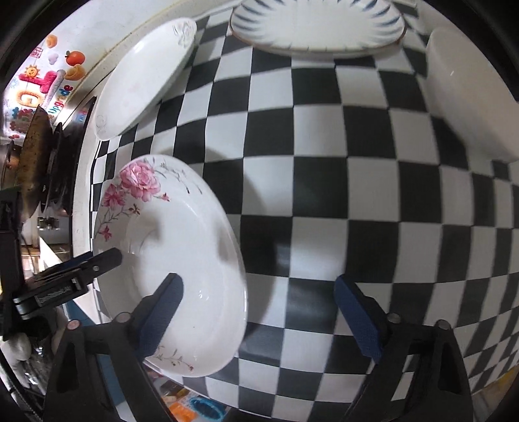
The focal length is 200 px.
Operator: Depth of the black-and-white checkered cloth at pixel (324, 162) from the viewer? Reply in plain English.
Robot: Estimated at 14.2 cm.
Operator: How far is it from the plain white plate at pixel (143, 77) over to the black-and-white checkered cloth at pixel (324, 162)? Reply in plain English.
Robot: About 31.0 cm apart.
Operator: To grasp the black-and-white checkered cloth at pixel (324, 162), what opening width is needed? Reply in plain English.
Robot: Something like 4.1 cm.
